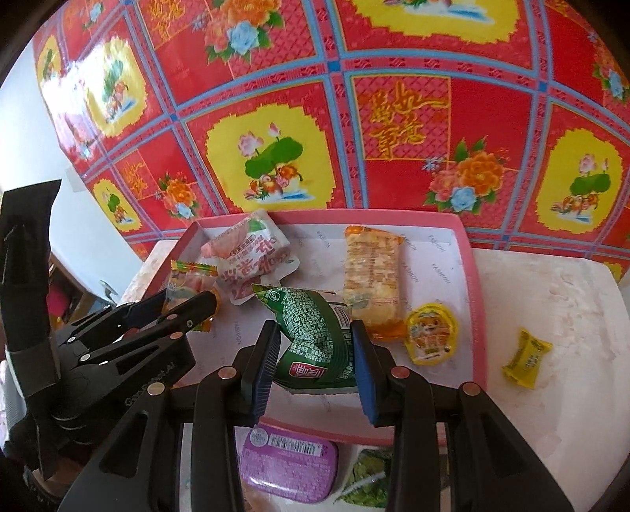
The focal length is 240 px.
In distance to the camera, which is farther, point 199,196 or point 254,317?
point 199,196

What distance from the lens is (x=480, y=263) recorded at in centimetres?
17.8

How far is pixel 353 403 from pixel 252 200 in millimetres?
193

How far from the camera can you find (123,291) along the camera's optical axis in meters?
0.690

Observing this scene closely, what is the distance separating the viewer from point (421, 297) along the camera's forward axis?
0.549 feet

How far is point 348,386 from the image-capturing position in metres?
0.102

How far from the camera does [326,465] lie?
97 mm

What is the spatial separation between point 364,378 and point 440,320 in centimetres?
8.2

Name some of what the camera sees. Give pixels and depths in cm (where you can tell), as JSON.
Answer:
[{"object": "crinkled green foil packet", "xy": [315, 335], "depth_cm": 10.0}, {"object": "round yellow jelly cup", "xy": [431, 335], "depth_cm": 13.0}, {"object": "small yellow candy", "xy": [526, 357]}, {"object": "long orange cracker pack", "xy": [372, 276], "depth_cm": 16.4}]

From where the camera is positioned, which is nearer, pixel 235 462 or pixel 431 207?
pixel 235 462

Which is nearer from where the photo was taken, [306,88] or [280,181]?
[306,88]

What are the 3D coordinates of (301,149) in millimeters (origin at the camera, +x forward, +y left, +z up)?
(171, 11, 88)

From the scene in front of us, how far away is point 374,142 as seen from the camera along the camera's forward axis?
15.3cm

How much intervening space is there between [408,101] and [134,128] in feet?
0.831

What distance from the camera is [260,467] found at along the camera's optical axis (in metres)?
0.100

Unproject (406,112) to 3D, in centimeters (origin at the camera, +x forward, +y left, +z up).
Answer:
(12.9, -6.0, 10.0)

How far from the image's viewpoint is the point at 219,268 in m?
0.185

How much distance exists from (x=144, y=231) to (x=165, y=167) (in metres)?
0.158
